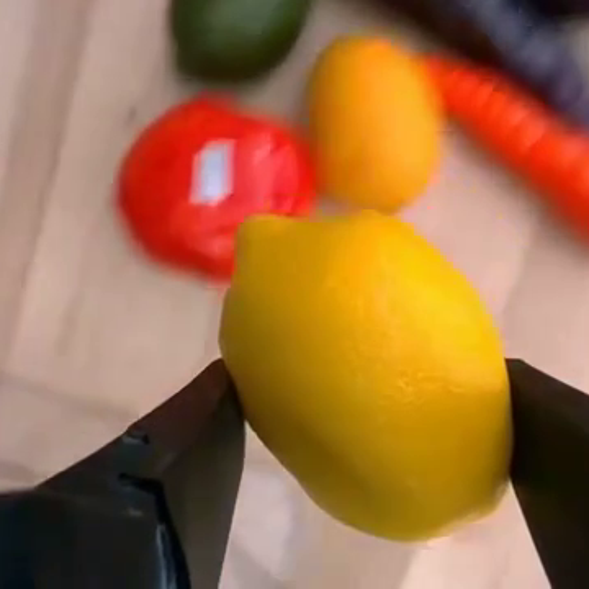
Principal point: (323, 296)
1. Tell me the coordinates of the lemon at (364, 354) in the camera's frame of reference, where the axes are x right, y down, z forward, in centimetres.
(0.7, 0.9, 8.3)
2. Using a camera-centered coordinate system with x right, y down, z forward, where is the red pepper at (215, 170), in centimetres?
(-3.9, -4.7, 20.0)
